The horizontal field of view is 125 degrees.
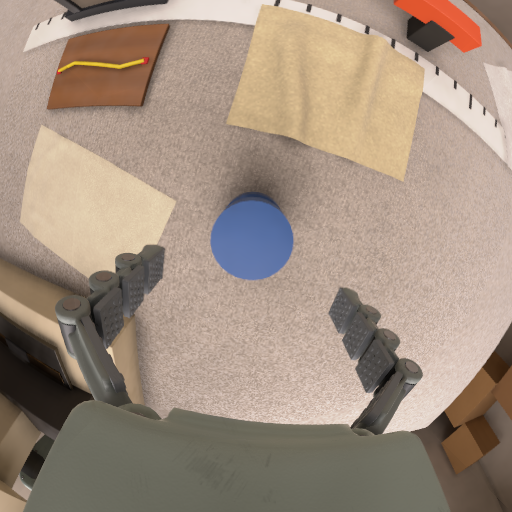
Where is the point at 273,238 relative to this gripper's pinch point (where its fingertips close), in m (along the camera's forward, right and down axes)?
(0.044, 0.017, -0.032)

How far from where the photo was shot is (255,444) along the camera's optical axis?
3.4 cm

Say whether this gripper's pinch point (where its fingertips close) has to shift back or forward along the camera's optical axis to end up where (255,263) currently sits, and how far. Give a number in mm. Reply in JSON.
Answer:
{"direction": "forward", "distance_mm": 52}

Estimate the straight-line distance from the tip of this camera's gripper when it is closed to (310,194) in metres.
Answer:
0.156

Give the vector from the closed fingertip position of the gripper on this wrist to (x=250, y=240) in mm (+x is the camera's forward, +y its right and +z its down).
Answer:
(45, -2, -30)

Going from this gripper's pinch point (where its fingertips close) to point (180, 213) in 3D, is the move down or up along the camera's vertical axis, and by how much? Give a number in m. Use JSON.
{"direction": "up", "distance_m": 0.068}

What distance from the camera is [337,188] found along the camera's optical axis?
0.841ft

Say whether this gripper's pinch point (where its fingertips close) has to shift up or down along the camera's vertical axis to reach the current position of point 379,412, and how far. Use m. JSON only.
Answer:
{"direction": "down", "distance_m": 0.035}

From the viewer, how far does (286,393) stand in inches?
15.13

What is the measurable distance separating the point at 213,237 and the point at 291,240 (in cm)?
6.5

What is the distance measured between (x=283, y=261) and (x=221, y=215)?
0.215 ft

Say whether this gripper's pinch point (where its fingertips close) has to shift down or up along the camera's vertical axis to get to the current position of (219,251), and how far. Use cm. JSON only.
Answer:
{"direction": "up", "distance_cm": 2.1}

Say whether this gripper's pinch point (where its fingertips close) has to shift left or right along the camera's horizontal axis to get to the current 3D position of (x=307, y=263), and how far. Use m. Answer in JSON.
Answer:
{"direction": "right", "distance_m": 0.068}

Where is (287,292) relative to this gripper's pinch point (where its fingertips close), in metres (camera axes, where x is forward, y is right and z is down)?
(0.156, 0.044, 0.031)

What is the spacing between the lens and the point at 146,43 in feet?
0.584

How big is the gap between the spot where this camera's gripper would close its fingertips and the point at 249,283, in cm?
15.2

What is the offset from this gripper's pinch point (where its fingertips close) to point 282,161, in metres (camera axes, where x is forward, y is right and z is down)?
(0.098, 0.032, -0.123)

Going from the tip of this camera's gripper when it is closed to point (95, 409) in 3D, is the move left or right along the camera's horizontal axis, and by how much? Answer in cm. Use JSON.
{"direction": "left", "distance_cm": 2.7}

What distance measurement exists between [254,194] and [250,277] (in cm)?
8.6

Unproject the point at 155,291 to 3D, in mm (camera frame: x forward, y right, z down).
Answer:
(305, -141, 50)
